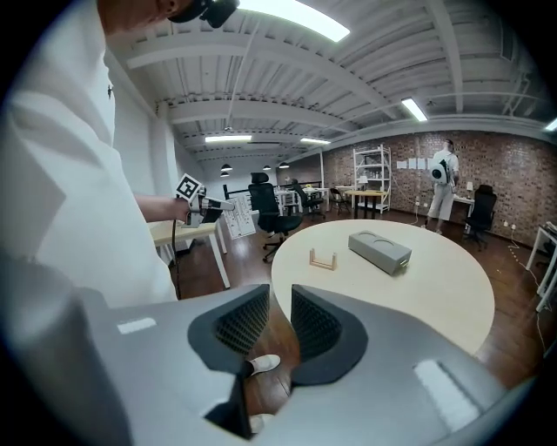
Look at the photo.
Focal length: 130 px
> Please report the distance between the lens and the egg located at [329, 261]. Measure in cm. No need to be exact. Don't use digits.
Not in frame
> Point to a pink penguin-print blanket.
Not in frame
> Where in the image can you see any holder?
[324, 260]
